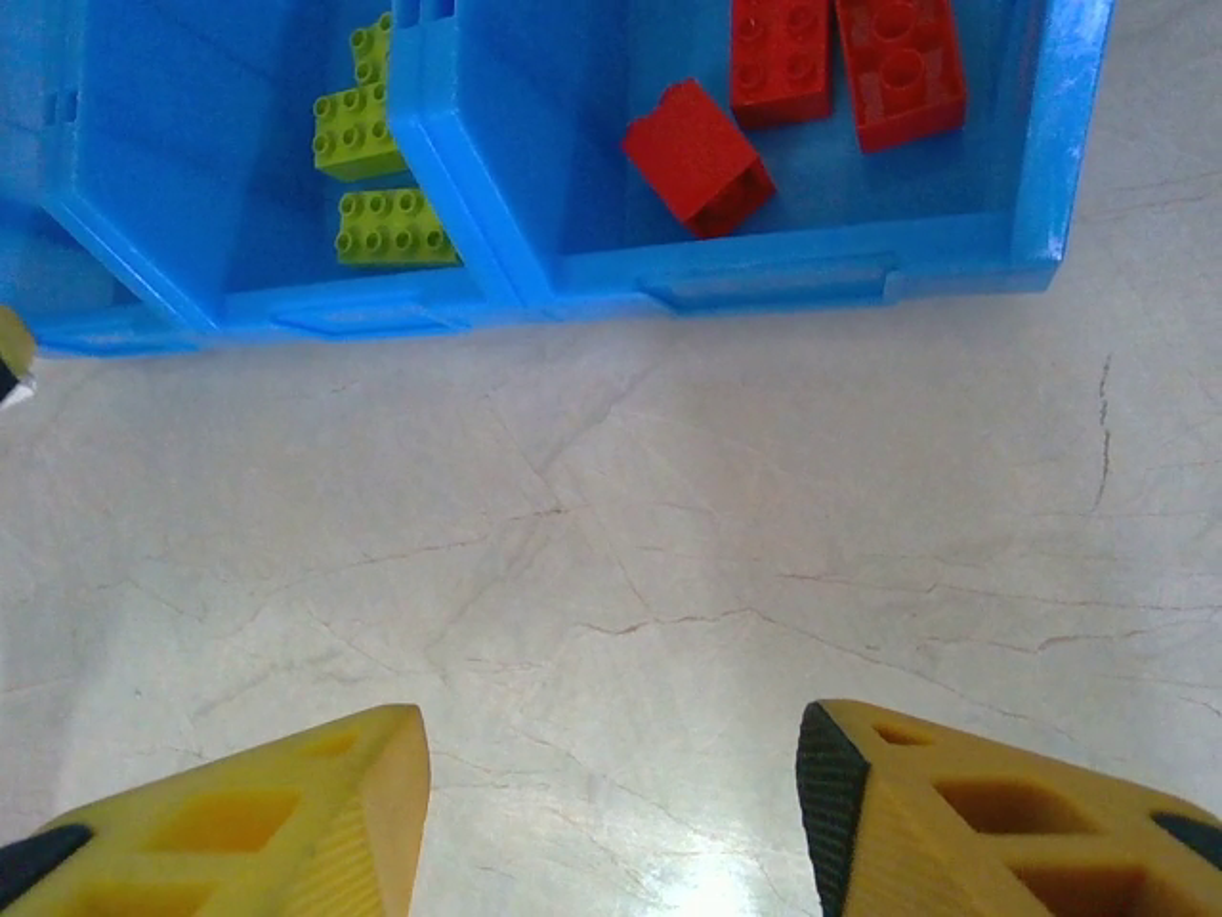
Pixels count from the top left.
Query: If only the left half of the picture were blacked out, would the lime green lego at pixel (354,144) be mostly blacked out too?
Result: yes
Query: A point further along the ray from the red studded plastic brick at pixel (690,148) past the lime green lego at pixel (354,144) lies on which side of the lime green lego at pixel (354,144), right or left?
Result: left
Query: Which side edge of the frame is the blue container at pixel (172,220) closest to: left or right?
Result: left
